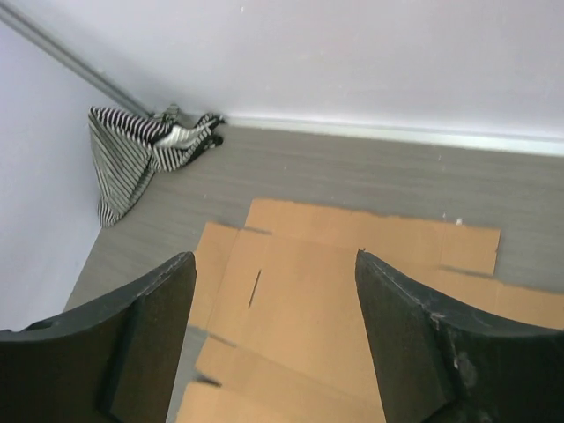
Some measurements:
Depth reading at pixel (249, 119) (inches)? Tell me briefly. Somewhere near 26.8 in.
What's the depth to pixel (98, 374) (inches)? Tell me briefly. About 2.8 in.
What depth would a depth sensor at the camera report for pixel (118, 34) (inches)? Answer in a sentence. I'd estimate 23.0 in.
Depth of pixel (486, 227) from the viewer (inches)? Tell me briefly. Looks like 16.6 in.
How far back from the lens is pixel (397, 360) (inches)? Answer in a sentence. I'd say 3.9 in.
How far away does pixel (509, 287) sit from the point where this was shot (inches)? Tell me briefly. Approximately 15.3 in.
